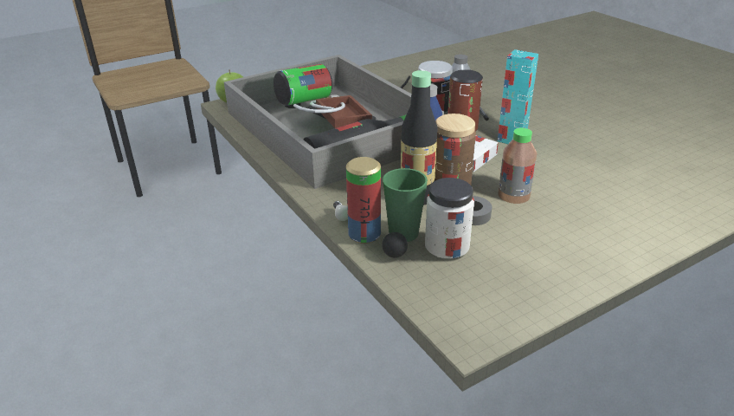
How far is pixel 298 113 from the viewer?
1.398 meters

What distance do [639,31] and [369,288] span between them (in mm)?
1391

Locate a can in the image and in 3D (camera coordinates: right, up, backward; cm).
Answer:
(466, 94), at (20.1, 23.1, -125.3)

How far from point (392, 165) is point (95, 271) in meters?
1.652

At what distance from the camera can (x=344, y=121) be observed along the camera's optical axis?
1.231 meters

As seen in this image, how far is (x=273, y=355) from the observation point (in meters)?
2.020

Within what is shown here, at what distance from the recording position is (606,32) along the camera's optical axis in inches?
72.97

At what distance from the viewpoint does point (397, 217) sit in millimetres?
966

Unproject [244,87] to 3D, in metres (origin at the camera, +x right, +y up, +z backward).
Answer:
(-0.276, 0.270, -1.395)

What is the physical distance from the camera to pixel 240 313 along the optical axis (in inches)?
86.14

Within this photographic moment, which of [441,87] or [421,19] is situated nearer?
[441,87]

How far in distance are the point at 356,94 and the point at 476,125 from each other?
1.064ft

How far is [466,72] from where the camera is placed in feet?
4.185

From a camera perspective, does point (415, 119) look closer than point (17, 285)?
Yes

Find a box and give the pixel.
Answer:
(517,94)

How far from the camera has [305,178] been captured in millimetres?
1158

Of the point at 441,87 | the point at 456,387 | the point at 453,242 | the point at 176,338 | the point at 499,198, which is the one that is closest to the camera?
the point at 453,242

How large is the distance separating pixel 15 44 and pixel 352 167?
467.8 centimetres

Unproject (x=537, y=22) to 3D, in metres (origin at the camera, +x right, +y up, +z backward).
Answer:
(1.093, 1.193, -3.971)
